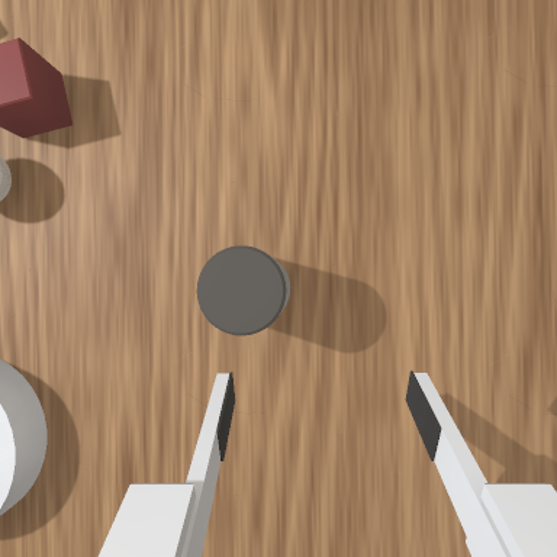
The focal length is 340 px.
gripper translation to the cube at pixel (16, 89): left by 158 millimetres, then up by 100 millimetres, then forward by 115 millimetres
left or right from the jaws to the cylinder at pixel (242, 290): left
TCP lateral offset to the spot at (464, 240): right by 94 millimetres
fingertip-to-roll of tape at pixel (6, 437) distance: 193 millimetres
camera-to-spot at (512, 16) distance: 203 millimetres
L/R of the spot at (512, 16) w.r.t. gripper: right
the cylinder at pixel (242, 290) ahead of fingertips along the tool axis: 48 millimetres
